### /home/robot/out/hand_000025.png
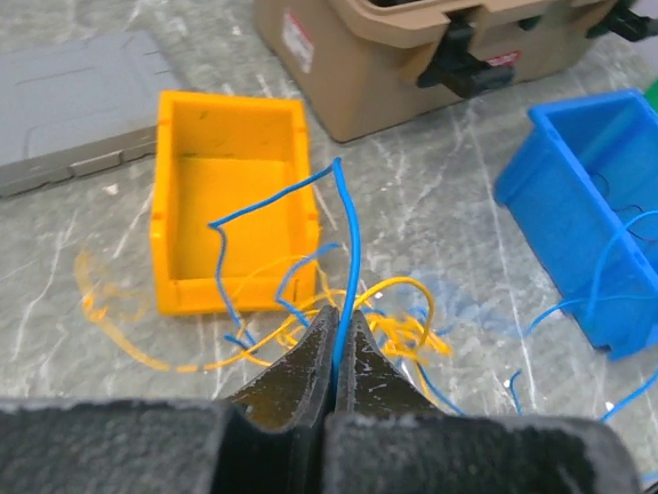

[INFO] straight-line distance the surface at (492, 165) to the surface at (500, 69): 17.5 cm
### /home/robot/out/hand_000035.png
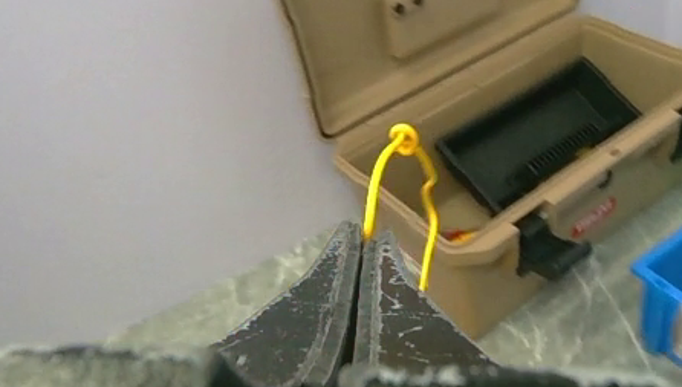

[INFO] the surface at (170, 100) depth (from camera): 74.8 cm
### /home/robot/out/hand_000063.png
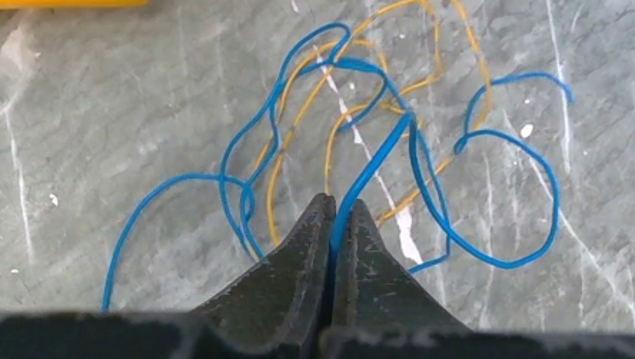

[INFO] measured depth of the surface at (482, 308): 29.9 cm
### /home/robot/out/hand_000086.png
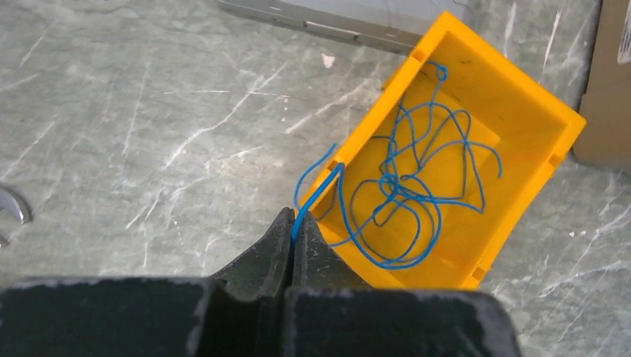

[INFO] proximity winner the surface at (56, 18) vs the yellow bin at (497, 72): the yellow bin at (497, 72)
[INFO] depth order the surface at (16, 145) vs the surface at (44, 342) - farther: the surface at (16, 145)
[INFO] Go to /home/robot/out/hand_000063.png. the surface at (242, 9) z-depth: 27.3 cm
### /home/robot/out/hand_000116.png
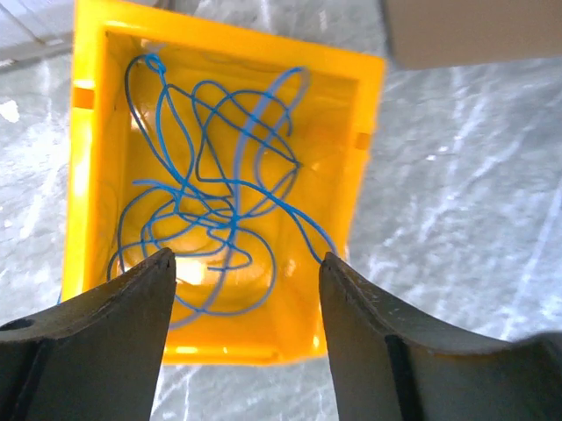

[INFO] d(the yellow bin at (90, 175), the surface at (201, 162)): 8.8 cm
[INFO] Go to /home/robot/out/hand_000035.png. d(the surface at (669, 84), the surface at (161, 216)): 66.9 cm
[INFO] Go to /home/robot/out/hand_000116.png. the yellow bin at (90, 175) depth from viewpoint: 13.8 cm
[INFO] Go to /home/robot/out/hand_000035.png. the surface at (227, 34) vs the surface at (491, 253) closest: the surface at (491, 253)
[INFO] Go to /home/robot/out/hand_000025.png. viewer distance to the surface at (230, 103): 43.2 cm
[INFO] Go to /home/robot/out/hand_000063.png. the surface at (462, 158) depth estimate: 30.0 cm
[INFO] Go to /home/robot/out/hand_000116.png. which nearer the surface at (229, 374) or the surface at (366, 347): the surface at (366, 347)
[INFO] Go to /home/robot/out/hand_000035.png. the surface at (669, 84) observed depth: 82.7 cm
